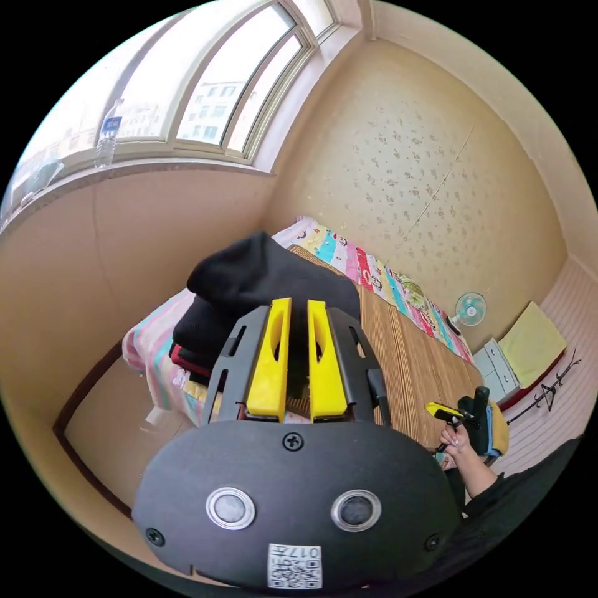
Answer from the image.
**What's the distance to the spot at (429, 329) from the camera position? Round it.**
1.2 meters

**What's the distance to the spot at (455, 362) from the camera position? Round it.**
1.1 meters

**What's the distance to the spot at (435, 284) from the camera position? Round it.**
1.6 meters

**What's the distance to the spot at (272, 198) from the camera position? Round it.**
1.5 meters

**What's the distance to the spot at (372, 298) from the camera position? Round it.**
1.0 meters

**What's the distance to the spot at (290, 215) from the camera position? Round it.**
1.6 meters

